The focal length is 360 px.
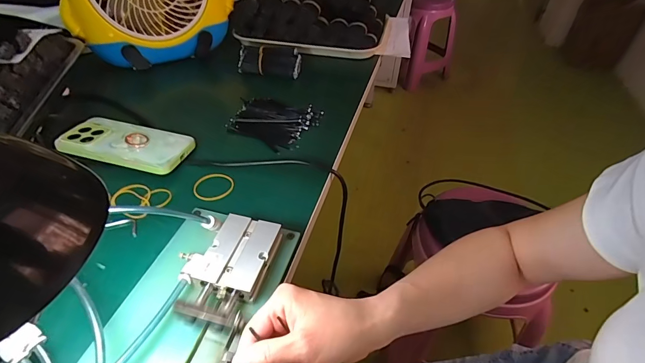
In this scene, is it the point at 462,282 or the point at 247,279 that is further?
the point at 462,282

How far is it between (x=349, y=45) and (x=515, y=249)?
46.0cm

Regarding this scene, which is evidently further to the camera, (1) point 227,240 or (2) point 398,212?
(2) point 398,212

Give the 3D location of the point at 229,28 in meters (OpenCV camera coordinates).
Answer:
(-0.177, -0.291, 0.679)

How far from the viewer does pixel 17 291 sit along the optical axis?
15.1cm

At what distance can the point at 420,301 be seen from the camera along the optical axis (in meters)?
0.301

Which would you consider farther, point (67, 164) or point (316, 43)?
point (316, 43)

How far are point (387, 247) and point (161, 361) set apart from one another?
1135mm

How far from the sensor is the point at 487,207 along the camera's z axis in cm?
72.5

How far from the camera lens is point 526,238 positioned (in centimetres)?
35.1

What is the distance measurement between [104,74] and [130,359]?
49.1 cm

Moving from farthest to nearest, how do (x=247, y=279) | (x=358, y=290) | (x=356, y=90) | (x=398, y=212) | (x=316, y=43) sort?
(x=398, y=212) > (x=358, y=290) > (x=356, y=90) > (x=316, y=43) > (x=247, y=279)

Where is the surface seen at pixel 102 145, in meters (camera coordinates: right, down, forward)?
(-0.268, -0.044, 0.436)

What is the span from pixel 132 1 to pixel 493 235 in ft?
2.016

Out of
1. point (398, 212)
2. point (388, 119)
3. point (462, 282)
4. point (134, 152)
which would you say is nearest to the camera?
point (462, 282)

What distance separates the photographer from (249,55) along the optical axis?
62.3 centimetres

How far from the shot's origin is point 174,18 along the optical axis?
606mm

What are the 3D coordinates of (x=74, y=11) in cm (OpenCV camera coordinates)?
(-38.2, -26.2, 55.0)

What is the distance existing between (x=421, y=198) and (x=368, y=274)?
1.699ft

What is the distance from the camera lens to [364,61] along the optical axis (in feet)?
2.279

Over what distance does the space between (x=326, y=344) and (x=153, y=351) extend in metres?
0.132

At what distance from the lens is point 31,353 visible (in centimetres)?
25.3

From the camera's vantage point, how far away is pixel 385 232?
53.92 inches
